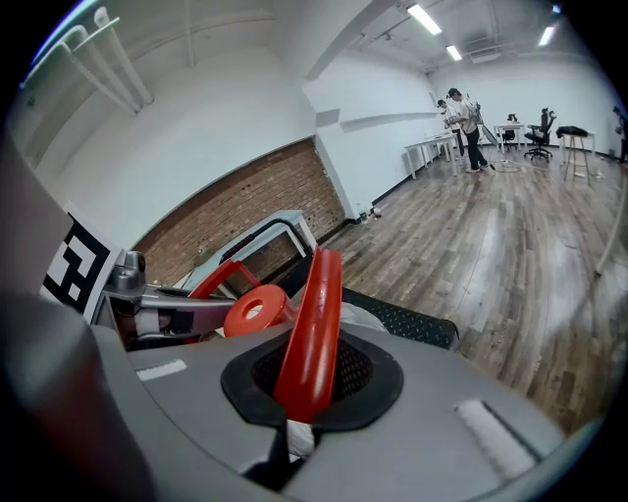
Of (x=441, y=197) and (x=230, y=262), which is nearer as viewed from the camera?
(x=230, y=262)

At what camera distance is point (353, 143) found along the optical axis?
2.021 m

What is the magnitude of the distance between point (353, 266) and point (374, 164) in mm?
1953

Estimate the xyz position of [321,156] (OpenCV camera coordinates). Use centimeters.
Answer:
(6.2, -123.8, 181.3)

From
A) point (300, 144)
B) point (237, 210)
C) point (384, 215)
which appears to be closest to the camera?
point (237, 210)

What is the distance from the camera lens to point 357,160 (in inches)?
83.07

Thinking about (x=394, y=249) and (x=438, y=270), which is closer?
(x=438, y=270)

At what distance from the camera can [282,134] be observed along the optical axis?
1.432 meters

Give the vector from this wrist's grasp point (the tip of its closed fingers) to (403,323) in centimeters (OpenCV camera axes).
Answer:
(43.8, 32.2, 51.4)

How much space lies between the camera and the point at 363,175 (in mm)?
2217

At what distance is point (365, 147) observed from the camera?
83.81 inches

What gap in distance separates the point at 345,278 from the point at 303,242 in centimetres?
64.0

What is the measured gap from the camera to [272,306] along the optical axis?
105 millimetres

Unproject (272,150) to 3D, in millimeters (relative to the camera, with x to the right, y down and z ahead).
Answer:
(-498, -1088, 1441)

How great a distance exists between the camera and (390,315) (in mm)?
694

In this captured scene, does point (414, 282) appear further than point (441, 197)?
No

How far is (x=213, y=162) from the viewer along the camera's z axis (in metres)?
1.201

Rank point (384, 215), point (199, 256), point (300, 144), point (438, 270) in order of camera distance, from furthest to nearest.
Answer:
point (384, 215) > point (300, 144) > point (199, 256) > point (438, 270)

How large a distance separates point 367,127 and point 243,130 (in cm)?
202.8

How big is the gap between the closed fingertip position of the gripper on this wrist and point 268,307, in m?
0.031

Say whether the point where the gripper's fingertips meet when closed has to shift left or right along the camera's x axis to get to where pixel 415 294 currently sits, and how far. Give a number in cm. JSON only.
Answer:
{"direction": "right", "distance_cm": 67.9}

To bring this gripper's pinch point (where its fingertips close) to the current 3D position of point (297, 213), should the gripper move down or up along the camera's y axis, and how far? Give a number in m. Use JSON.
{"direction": "up", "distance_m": 0.314}

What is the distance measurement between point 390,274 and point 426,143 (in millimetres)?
2727

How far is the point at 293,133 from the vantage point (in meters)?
1.486

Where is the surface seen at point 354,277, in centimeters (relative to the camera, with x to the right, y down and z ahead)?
(34.0, 27.4, 128.1)

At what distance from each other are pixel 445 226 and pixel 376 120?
7.708ft

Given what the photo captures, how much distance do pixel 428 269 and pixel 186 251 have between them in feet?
7.721
